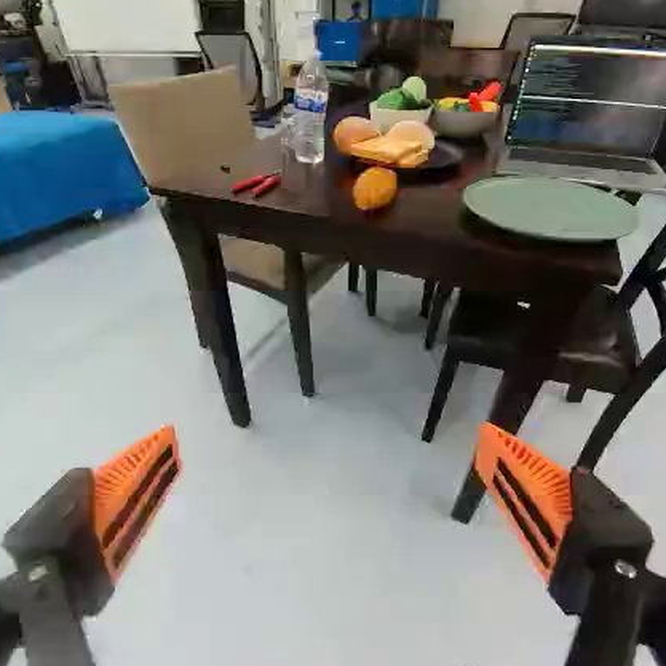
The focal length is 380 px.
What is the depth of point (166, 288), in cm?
173.2
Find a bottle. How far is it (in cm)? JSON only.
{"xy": [310, 85], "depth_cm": 71.0}
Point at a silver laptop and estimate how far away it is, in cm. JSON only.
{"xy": [591, 109], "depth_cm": 76.5}
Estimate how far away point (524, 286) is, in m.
0.510
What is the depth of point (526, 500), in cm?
13.7
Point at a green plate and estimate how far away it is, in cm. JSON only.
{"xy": [553, 210], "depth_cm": 57.7}
